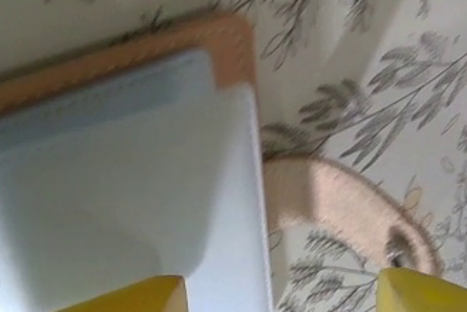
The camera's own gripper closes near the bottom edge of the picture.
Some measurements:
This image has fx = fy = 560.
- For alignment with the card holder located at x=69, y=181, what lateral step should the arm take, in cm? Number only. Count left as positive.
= +3.4
